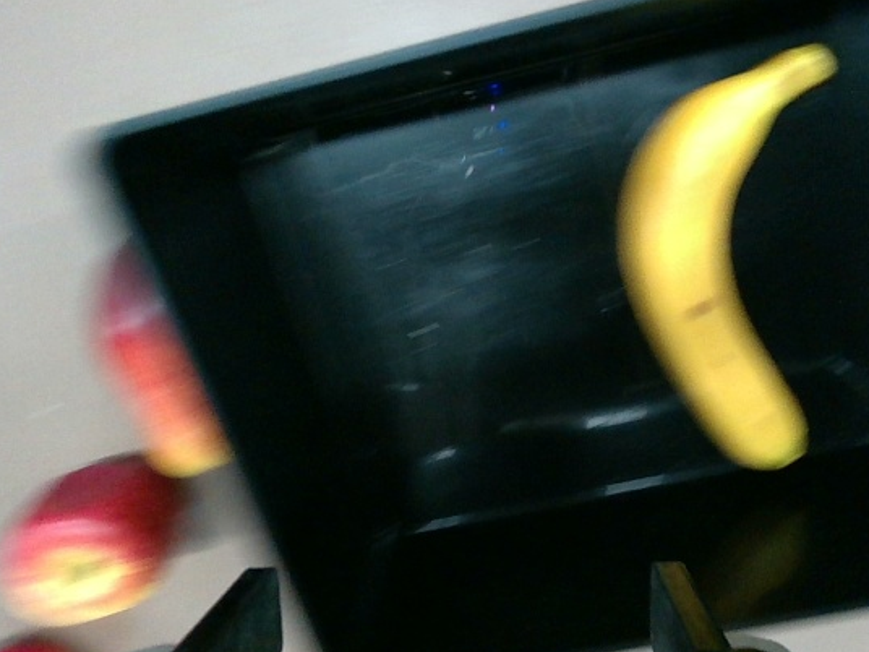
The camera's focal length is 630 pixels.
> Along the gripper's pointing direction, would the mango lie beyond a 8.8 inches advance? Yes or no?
No
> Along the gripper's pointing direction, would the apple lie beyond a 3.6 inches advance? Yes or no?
Yes
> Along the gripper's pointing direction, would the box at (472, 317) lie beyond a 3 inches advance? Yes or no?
Yes
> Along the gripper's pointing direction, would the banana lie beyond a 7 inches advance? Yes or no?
No
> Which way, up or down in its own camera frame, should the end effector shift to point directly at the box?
Up
